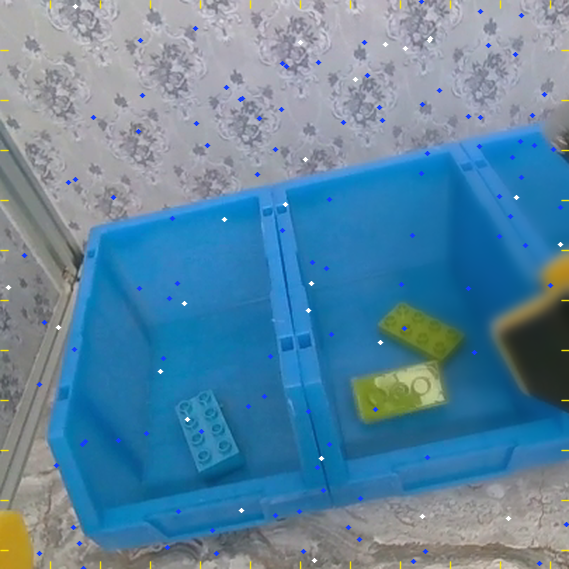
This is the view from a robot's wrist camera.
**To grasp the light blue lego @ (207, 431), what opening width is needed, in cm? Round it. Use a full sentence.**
The estimated width of the light blue lego @ (207, 431) is 3 centimetres.

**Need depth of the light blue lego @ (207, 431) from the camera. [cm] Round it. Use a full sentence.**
The distance between the lens and the light blue lego @ (207, 431) is 41 centimetres.

